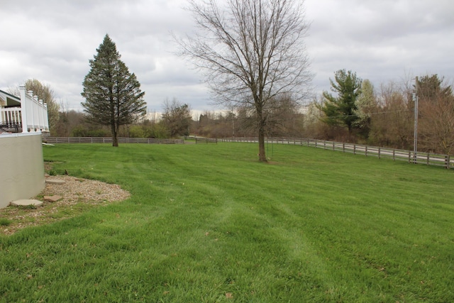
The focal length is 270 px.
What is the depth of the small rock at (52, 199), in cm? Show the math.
Edges: (43, 199), (62, 198)
True size ≈ 37.1 cm
Size in pixels = √((62 − 43)² + (199 − 198)²) = 19 px
Distance = focal length × true size / size in pixels = 270 × 37.1 / 19 = 527.2 cm
